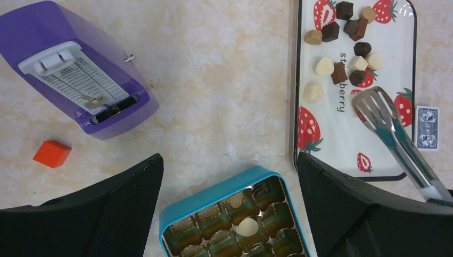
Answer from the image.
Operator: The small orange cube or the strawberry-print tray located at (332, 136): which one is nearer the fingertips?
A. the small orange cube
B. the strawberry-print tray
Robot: A.
